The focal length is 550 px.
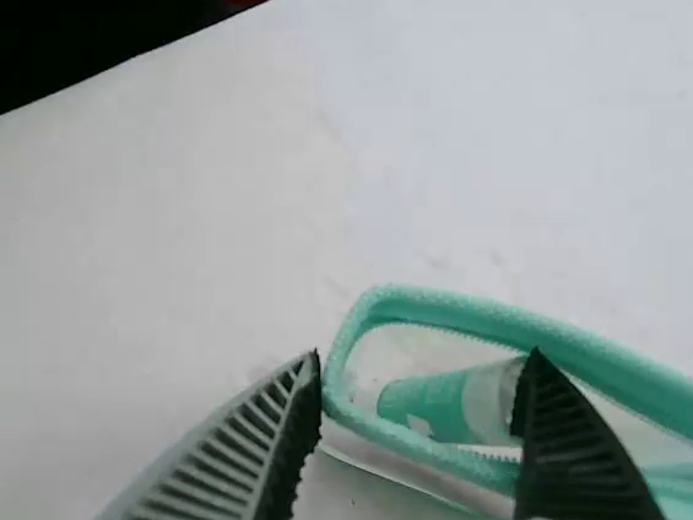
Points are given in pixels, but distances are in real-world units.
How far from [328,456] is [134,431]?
10.9 centimetres

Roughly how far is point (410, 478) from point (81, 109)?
326 mm

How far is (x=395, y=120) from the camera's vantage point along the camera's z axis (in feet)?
1.289

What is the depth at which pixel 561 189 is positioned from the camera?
372 mm

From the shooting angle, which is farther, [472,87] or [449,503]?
[472,87]

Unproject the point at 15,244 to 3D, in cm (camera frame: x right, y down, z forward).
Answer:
(-20.7, -1.0, 35.1)

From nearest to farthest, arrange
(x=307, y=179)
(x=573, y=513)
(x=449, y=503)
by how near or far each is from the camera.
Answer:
(x=573, y=513), (x=449, y=503), (x=307, y=179)

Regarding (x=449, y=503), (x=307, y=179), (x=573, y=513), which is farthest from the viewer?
(x=307, y=179)

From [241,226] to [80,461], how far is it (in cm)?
16.2

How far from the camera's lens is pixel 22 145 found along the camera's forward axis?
1.247 ft

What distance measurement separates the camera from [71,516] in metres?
0.290

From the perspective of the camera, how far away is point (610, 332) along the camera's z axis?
1.087 ft

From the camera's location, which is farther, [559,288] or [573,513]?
[559,288]

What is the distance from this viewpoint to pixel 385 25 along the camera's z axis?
0.427m

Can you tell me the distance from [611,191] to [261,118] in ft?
0.801

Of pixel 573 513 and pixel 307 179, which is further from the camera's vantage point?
pixel 307 179

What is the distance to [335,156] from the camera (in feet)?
1.247

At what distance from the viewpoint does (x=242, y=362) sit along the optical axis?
0.323 metres

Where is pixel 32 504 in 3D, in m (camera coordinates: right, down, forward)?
(-0.165, 0.128, 0.292)

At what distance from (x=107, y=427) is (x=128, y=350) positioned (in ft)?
0.144

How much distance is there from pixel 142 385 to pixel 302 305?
101mm

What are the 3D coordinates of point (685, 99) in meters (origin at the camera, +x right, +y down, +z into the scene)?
(0.247, -0.117, 0.403)

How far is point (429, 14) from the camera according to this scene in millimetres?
433
